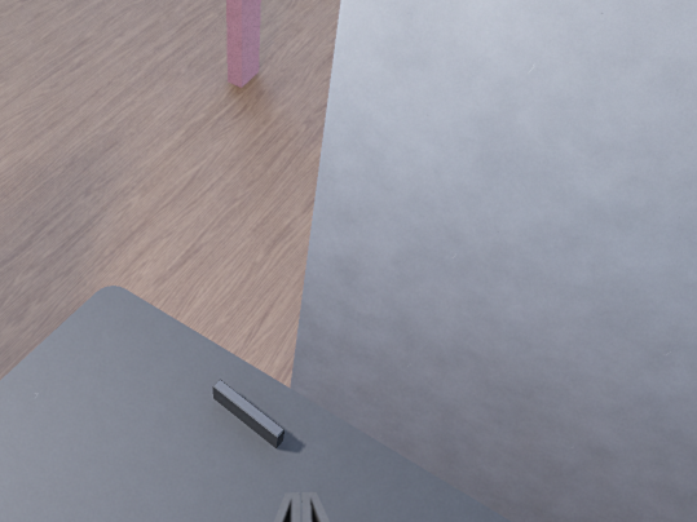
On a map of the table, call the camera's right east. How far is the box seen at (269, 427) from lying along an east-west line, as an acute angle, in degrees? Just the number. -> 36
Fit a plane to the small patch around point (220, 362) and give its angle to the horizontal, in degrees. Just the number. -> 0
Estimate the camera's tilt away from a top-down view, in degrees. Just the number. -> 41
